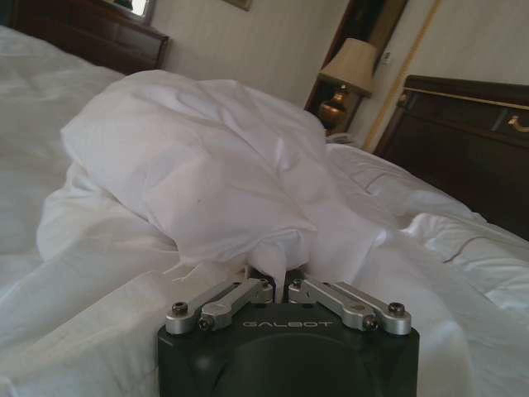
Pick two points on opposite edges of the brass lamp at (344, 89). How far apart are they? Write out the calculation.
Physical span ≈ 57.7 cm
Endpoints: (341, 121), (350, 38)
Apparent span = √((350 - 341)² + (121 - 38)²) = 83 px
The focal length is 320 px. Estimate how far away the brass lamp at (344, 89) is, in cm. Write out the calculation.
Distance = focal length · physical span / apparent span = 320 · 57.7 / 83 = 222.5 cm
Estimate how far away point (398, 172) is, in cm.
157.0
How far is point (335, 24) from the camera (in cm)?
345.0
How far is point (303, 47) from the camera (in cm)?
348.7
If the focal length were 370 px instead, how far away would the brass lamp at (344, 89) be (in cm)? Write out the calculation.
Distance = focal length · physical span / apparent span = 370 · 57.7 / 83 = 257.2 cm
